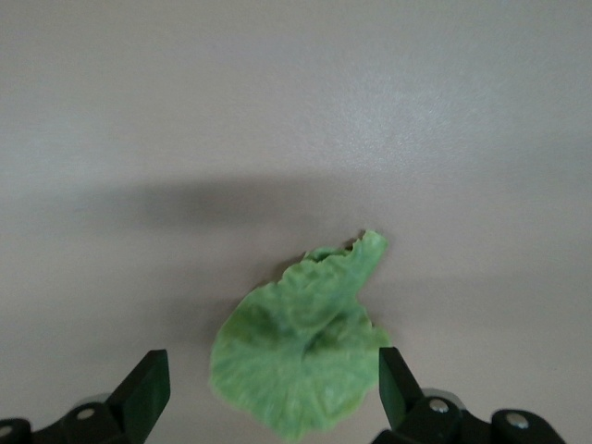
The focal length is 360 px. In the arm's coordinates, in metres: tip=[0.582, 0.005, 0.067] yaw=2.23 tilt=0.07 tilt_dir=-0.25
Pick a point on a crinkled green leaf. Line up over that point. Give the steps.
Crinkled green leaf: pixel (294, 363)
Going straight down, the gripper lands at: (286, 299)
Error right in the picture ≈ 0.005 m
Error up in the picture ≈ -0.044 m
Picture right, in the arm's axes = (cos(yaw), sin(yaw)) = (cos(2.23), sin(2.23)) = (-0.612, 0.790)
Picture up, in the arm's axes = (-sin(yaw), cos(yaw)) = (-0.790, -0.612)
Move = error right × picture right + error up × picture up = 0.005 × (-0.612, 0.790) + (-0.044) × (-0.790, -0.612) = (0.032, 0.031) m
Goal = tip + move = (0.582, 0.005) + (0.032, 0.031) = (0.614, 0.036) m
Distance to move = √(0.032² + 0.031²) = 0.045 m
Lined up to begin with (within 0.02 m)? 0.045 ≥ 0.02, so no
